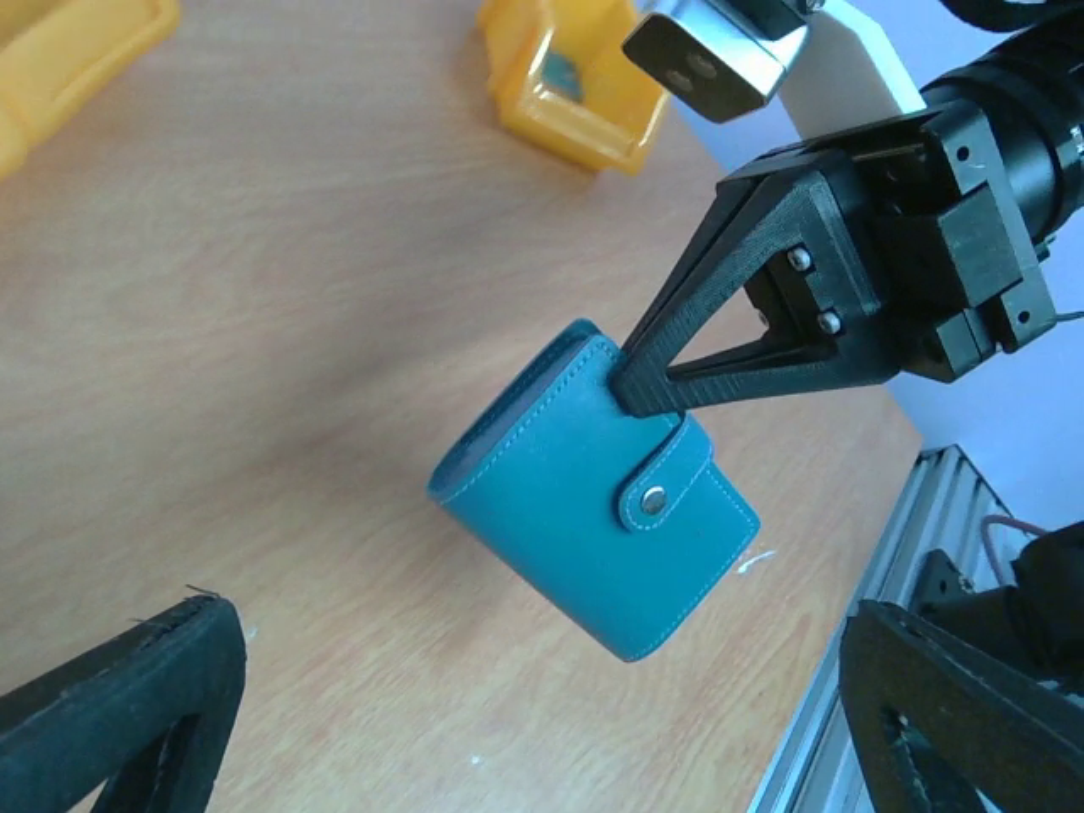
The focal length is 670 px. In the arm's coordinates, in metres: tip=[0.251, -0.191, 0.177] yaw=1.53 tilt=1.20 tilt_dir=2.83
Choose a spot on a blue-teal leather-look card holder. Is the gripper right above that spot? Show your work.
Blue-teal leather-look card holder: at (607, 507)
Spot straight below the gripper: (234, 779)
Offset right in the image ≈ 0.068 m
Offset up in the image ≈ 0.072 m
Image right, in the arm's axes = (cos(yaw), sin(yaw)) = (cos(1.53), sin(1.53)) = (0.041, 0.999)
Image up, in the arm's axes = (-sin(yaw), cos(yaw)) = (-0.999, 0.041)
Move = offset right × image right + offset up × image up = 0.068 × (0.041, 0.999) + 0.072 × (-0.999, 0.041) = (-0.069, 0.071) m
Goal = tip + move = (0.251, -0.191) + (-0.069, 0.071) = (0.182, -0.120) m
Distance to move = √((-0.069)² + 0.071²) = 0.099 m
Lined up (within 0.02 m)? 0.099 ≥ 0.02, so no
